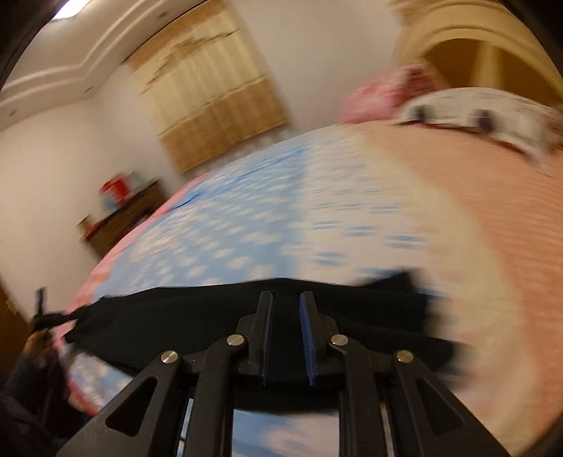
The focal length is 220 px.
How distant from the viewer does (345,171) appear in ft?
1.485

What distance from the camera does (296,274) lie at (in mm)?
244

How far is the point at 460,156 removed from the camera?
11.75 inches

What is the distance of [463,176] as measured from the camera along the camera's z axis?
247 mm

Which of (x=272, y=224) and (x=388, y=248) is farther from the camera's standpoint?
(x=272, y=224)

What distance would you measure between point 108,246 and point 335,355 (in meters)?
2.442

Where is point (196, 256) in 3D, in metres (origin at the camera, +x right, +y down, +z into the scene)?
(-0.170, 0.027, 0.396)

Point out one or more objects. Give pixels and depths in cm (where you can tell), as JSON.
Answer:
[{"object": "headboard", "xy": [493, 52]}, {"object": "pants", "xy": [211, 316], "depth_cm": 23.6}]

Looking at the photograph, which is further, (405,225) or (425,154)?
(425,154)

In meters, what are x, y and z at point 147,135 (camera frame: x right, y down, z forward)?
(-1.751, -1.366, 2.126)

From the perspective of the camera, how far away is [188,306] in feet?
0.857

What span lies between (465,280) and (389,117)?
897 mm

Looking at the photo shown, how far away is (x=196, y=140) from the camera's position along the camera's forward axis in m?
2.133

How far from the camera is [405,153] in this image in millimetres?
413

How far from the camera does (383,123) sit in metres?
0.721

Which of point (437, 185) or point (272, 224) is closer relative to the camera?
point (437, 185)

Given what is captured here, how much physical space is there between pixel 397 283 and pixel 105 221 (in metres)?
2.358
